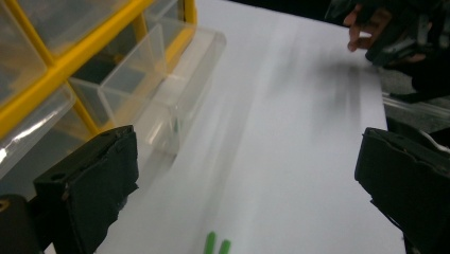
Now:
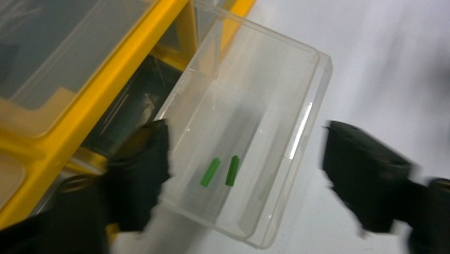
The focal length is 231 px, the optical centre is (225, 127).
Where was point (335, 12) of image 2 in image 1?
[250, 39]
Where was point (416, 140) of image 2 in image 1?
[313, 105]
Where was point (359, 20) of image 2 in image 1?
[267, 42]
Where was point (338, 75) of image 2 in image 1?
[255, 73]
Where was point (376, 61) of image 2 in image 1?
[280, 64]
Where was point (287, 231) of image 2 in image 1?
[225, 168]
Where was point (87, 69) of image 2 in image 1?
[80, 32]
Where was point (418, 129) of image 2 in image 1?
[314, 99]
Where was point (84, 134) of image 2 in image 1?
[76, 66]
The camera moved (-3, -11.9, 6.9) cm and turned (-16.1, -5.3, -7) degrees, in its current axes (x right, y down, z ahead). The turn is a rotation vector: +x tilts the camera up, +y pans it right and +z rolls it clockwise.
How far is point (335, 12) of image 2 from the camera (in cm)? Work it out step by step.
Same point in image 1: (250, 39)
Lens distortion: small
Without the rotation = (250, 39) rotated by (16.1, 5.3, 7) degrees = (295, -43)
Parallax in y = -43 - 12 = -55 px
Pixels from centre = -43 - 127 = -170 px
Depth = (focal length * move down - pixels from centre * move ahead) / parallax = (231 * (-11.9) - (-170) * 6.9) / (-55) = (-2748.9 - (-1173)) / (-55) = -1575.9 / (-55) = 28.7 cm
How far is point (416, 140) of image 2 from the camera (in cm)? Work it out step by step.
Same point in image 1: (313, 105)
Lens distortion: small
Without the rotation = (313, 105) rotated by (16.1, 5.3, 7) degrees = (352, 47)
Parallax in y = 47 - 140 = -93 px
Pixels from centre = 47 - 127 = -80 px
Depth = (focal length * move down - pixels from centre * move ahead) / parallax = (231 * (-11.9) - (-80) * 6.9) / (-93) = (-2748.9 - (-552)) / (-93) = -2196.9 / (-93) = 23.6 cm
